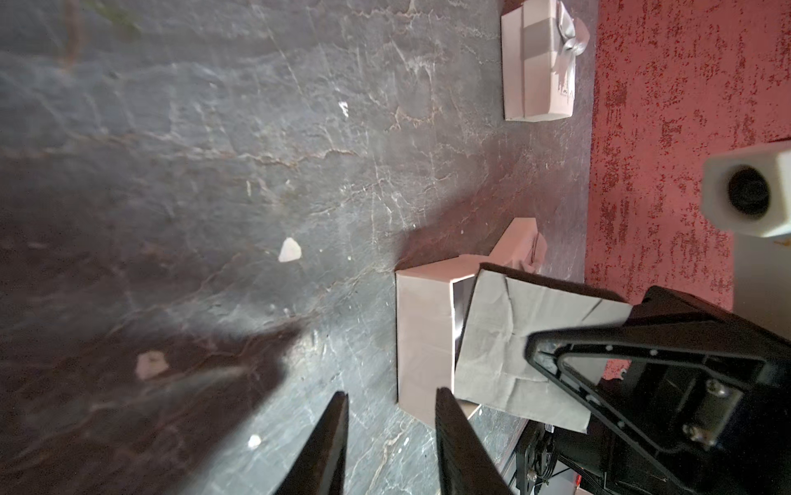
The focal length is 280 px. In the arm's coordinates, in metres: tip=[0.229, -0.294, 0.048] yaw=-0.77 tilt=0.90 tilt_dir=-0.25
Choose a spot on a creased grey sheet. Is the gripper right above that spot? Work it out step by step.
Creased grey sheet: pixel (513, 342)
Going straight down, the gripper lands at: (330, 367)
Gap right in the image ≈ 0.074 m
Gap up in the image ≈ 0.002 m
Image right, in the arm's axes = (cos(yaw), sin(yaw)) = (cos(-0.77), sin(-0.77)) = (0.718, -0.696)
Image up, in the arm's axes = (-sin(yaw), cos(yaw)) = (0.696, 0.718)
Move = gap right * image right + gap up * image up = 0.074 * (0.718, -0.696) + 0.002 * (0.696, 0.718) = (0.055, -0.050) m
New position = tip + move = (0.229, -0.294) + (0.055, -0.050) = (0.284, -0.344) m
Length of the move = sqrt(0.055^2 + (-0.050)^2) = 0.074 m
Lined up (within 0.02 m)? 0.074 >= 0.02, so no
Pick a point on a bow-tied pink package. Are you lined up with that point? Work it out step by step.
Bow-tied pink package: pixel (534, 86)
Going straight down, the gripper lands at: (330, 367)
Gap right in the image ≈ 0.167 m
Gap up in the image ≈ 0.155 m
Image right, in the arm's axes = (cos(yaw), sin(yaw)) = (cos(-0.77), sin(-0.77)) = (0.718, -0.696)
Image up, in the arm's axes = (-sin(yaw), cos(yaw)) = (0.696, 0.718)
Move = gap right * image right + gap up * image up = 0.167 * (0.718, -0.696) + 0.155 * (0.696, 0.718) = (0.228, -0.005) m
New position = tip + move = (0.229, -0.294) + (0.228, -0.005) = (0.457, -0.299) m
Length of the move = sqrt(0.228^2 + (-0.005)^2) = 0.228 m
Lined up (within 0.02 m)? 0.228 >= 0.02, so no
